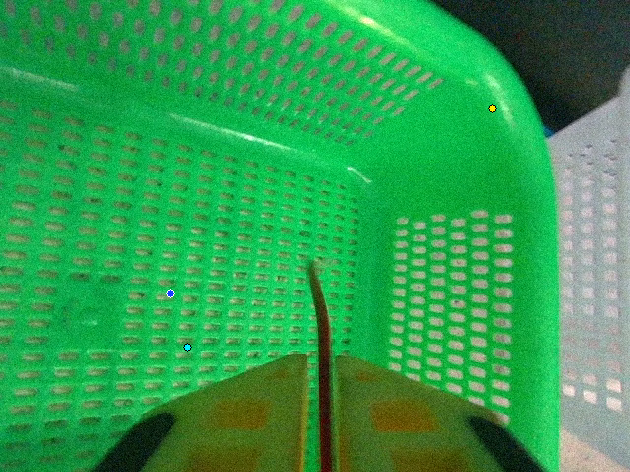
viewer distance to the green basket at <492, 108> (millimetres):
175
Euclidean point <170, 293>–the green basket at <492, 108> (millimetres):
171
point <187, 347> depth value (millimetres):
179
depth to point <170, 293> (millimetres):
177
